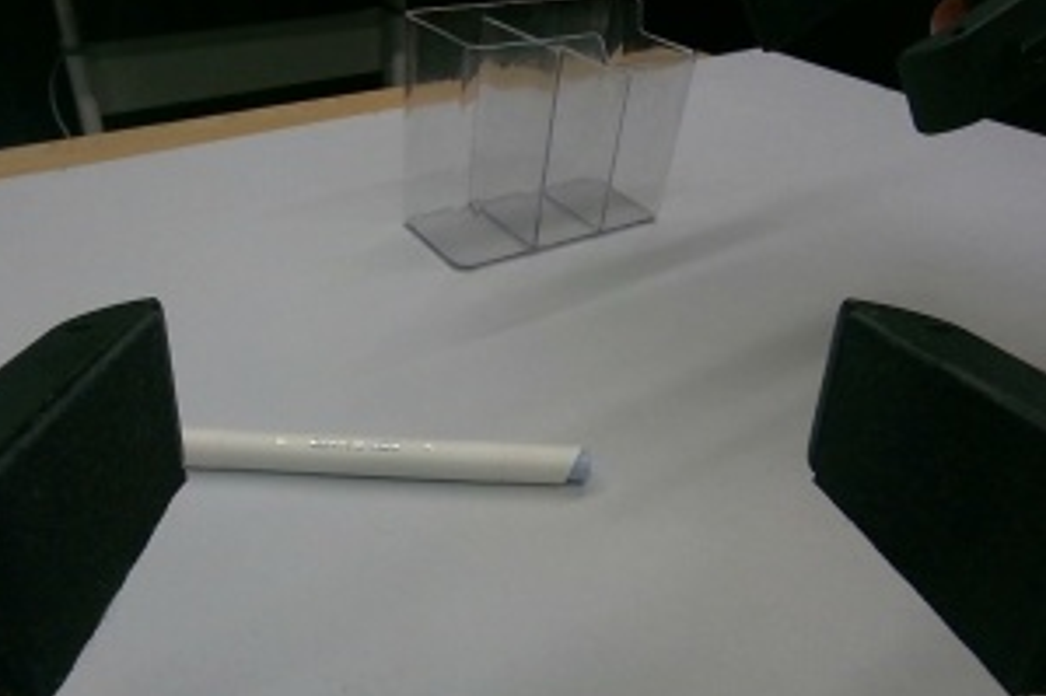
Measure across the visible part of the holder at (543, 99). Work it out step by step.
Physical size ~ 13.4 cm
Edge pixels: (407, 131), (676, 131)
Size in the image = 676 - 407 = 269 px
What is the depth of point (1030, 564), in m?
0.070
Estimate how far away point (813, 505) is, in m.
0.249
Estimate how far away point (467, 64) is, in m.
0.310
